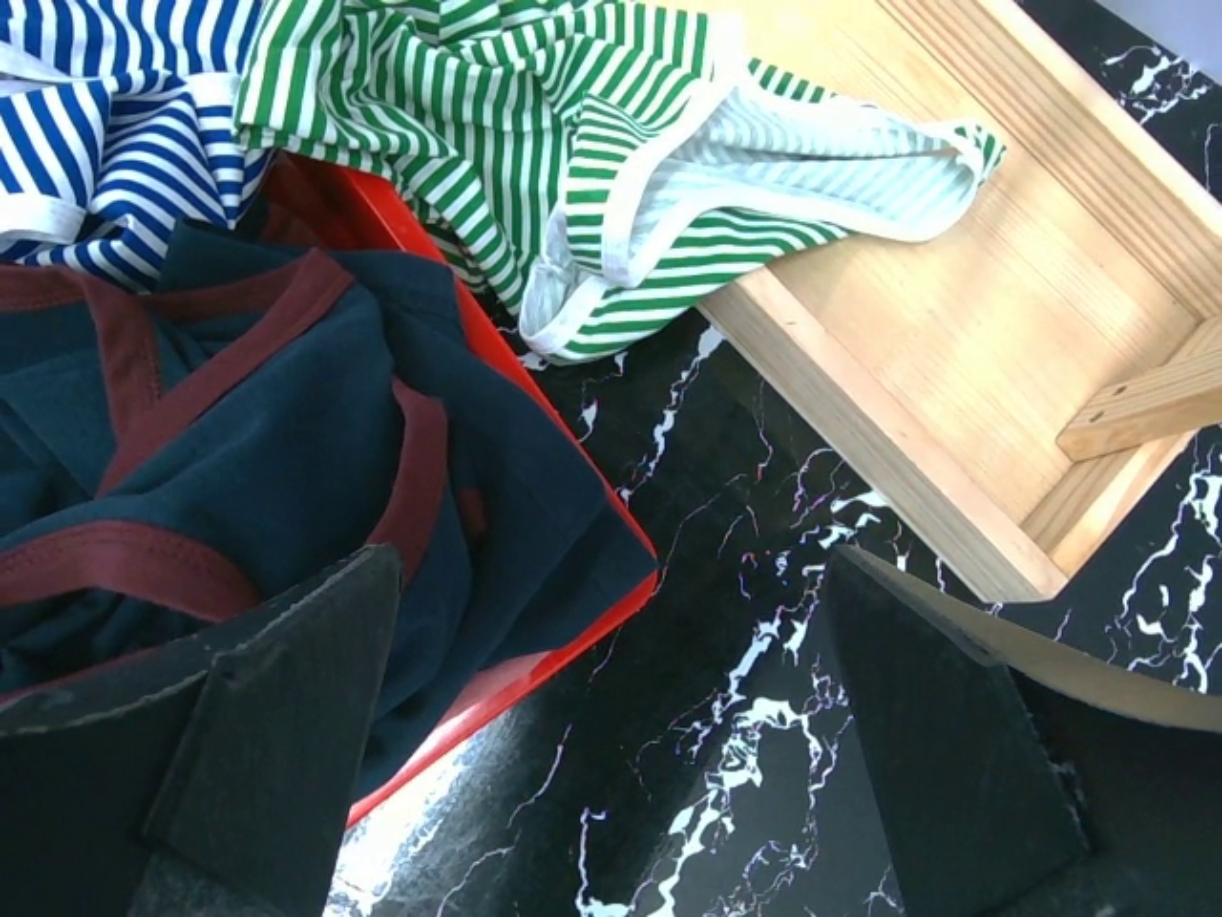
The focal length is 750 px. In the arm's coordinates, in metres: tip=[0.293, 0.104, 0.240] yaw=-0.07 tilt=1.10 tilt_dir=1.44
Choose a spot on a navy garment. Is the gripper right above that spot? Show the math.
Navy garment: pixel (554, 554)
Where the gripper would land: (571, 596)
Offset right in the image ≈ -0.007 m
Offset up in the image ≈ 0.013 m
Image right, in the arm's axes = (cos(yaw), sin(yaw)) = (cos(-0.07), sin(-0.07)) = (0.998, -0.070)
Image up, in the arm's axes = (-sin(yaw), cos(yaw)) = (0.070, 0.998)
Move = offset right × image right + offset up × image up = -0.007 × (0.998, -0.070) + 0.013 × (0.070, 0.998) = (-0.006, 0.013) m
Target = tip + move = (0.293, 0.104) + (-0.006, 0.013) = (0.287, 0.117) m
Distance to move = √((-0.006)² + 0.013²) = 0.014 m
Lined up (within 0.02 m)? 0.014 < 0.02, so yes
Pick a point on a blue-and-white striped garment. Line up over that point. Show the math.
Blue-and-white striped garment: pixel (121, 151)
Where the gripper would land: (571, 596)
Offset right in the image ≈ -0.165 m
Offset up in the image ≈ 0.157 m
Image right, in the arm's axes = (cos(yaw), sin(yaw)) = (cos(-0.07), sin(-0.07)) = (0.998, -0.070)
Image up, in the arm's axes = (-sin(yaw), cos(yaw)) = (0.070, 0.998)
Move = offset right × image right + offset up × image up = -0.165 × (0.998, -0.070) + 0.157 × (0.070, 0.998) = (-0.154, 0.168) m
Target = tip + move = (0.293, 0.104) + (-0.154, 0.168) = (0.139, 0.272) m
Distance to move = √((-0.154)² + 0.168²) = 0.228 m
Already lined up (within 0.02 m)? 0.228 ≥ 0.02, so no
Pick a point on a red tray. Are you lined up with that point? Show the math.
Red tray: pixel (354, 211)
Where the gripper would land: (571, 596)
Offset right in the image ≈ -0.094 m
Offset up in the image ≈ 0.166 m
Image right, in the arm's axes = (cos(yaw), sin(yaw)) = (cos(-0.07), sin(-0.07)) = (0.998, -0.070)
Image up, in the arm's axes = (-sin(yaw), cos(yaw)) = (0.070, 0.998)
Move = offset right × image right + offset up × image up = -0.094 × (0.998, -0.070) + 0.166 × (0.070, 0.998) = (-0.082, 0.172) m
Target = tip + move = (0.293, 0.104) + (-0.082, 0.172) = (0.211, 0.276) m
Distance to move = √((-0.082)² + 0.172²) = 0.191 m
Lined up (within 0.02 m)? 0.191 ≥ 0.02, so no
